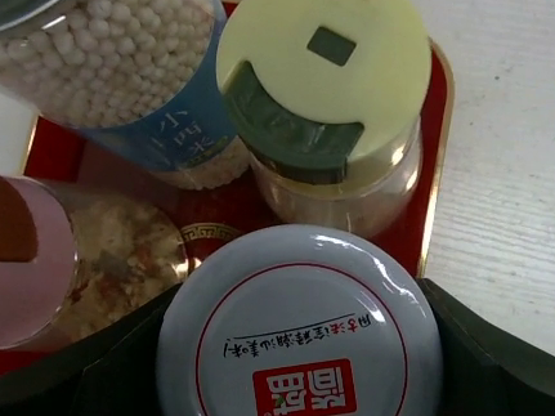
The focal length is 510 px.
(1) I'd like the distance from the camera to the spot at (265,146). No need to be exact. Use a full sentence.
Solution: From where the picture was taken, the spot at (265,146) is about 0.11 m away.
(2) I'd like the distance from the camera to the spot at (251,331). No need to be exact. Use a full sentence.
Solution: From where the picture was taken, the spot at (251,331) is about 0.11 m away.
(3) I'd like the distance from the camera to the grey-lidded jar at (300,367). No need to be exact. Use a full sentence.
Solution: From where the picture was taken, the grey-lidded jar at (300,367) is about 0.11 m away.
(4) I'd like the distance from the camera to the bead-filled bottle at (101,36). No need to be exact. Use a full sentence.
Solution: From where the picture was taken, the bead-filled bottle at (101,36) is about 0.10 m away.
(5) I'd like the distance from the camera to the spot at (169,45). No need to be exact. Use a full sentence.
Solution: From where the picture was taken, the spot at (169,45) is about 0.12 m away.
(6) I'd like the distance from the camera to the spot at (326,205). No need to be exact. Use a full sentence.
Solution: From where the picture was taken, the spot at (326,205) is about 0.13 m away.
(7) Let me know the depth of the spot at (368,44). No need to be exact. Use a full sentence.
Solution: The camera sees the spot at (368,44) at a depth of 0.11 m.
(8) Estimate depth: the spot at (187,371). No need to be exact. Use a full sentence.
Solution: From the viewpoint of this photo, the spot at (187,371) is 0.11 m away.
